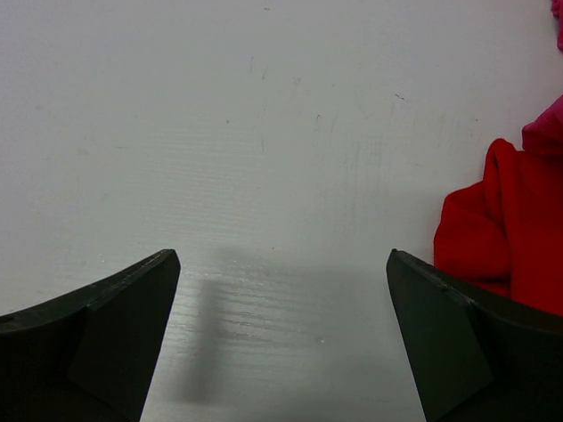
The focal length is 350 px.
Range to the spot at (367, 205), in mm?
I'd say 194 mm.

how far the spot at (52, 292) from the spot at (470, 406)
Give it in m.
My estimate is 0.190 m.

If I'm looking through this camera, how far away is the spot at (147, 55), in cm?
Roughly 24.5 cm from the viewpoint.

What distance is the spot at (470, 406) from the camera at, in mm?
It's 82 mm away.

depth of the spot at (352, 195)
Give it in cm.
That's 19.6 cm.

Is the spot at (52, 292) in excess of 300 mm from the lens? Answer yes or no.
no

